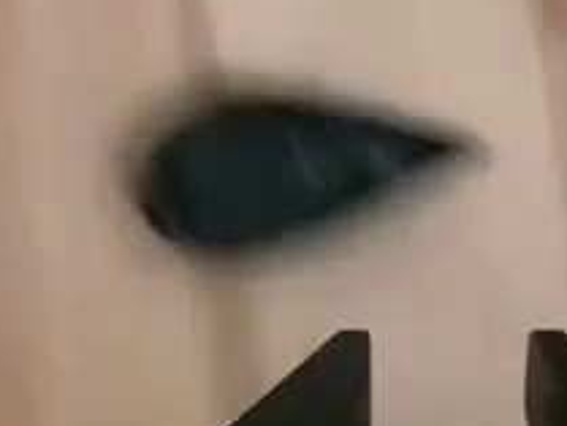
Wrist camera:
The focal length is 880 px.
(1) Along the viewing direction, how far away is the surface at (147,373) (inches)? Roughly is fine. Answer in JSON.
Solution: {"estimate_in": 9}
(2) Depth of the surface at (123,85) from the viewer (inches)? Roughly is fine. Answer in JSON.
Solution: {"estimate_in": 10}
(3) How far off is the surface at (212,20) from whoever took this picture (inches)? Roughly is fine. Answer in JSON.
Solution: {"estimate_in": 10}
